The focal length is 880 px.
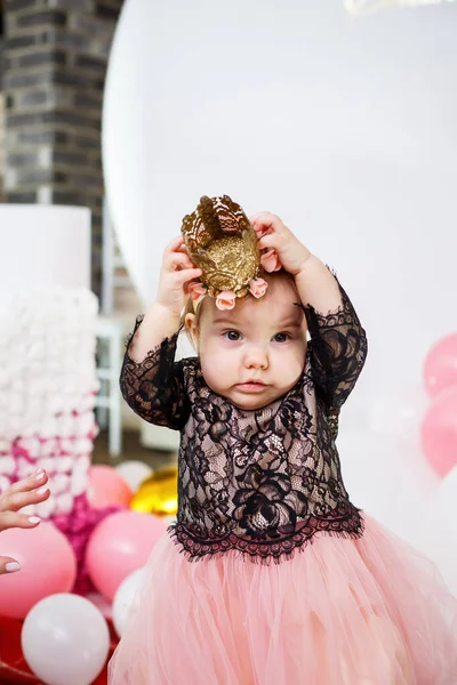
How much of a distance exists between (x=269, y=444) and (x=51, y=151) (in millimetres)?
3919

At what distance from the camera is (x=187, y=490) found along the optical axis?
1.53 meters

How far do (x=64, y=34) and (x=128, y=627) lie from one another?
4232 mm

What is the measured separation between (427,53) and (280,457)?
212cm

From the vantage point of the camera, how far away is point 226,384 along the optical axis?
1490mm

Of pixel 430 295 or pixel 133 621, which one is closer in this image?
pixel 133 621

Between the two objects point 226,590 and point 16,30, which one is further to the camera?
point 16,30

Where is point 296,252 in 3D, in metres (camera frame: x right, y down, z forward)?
(0.11, -0.15, 1.45)

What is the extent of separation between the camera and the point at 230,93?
3.59m

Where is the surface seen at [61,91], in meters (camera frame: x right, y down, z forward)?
(-0.96, -1.44, 5.04)

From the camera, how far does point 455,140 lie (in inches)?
121

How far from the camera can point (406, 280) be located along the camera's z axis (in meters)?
3.18

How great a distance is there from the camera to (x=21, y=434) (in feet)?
8.57

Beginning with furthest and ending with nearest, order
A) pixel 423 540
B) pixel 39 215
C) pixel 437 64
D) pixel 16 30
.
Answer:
pixel 16 30, pixel 437 64, pixel 39 215, pixel 423 540

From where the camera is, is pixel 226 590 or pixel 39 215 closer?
pixel 226 590

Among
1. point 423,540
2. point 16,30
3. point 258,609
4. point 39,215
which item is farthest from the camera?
point 16,30

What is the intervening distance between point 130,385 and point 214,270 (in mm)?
259

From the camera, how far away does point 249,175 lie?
3.53 meters

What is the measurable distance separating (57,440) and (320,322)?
1426 millimetres

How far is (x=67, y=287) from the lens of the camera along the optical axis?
2723 millimetres

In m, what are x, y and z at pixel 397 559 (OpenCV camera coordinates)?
(0.30, 0.38, 1.55)

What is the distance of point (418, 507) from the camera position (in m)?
2.29

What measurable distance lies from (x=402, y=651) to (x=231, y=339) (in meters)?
0.58
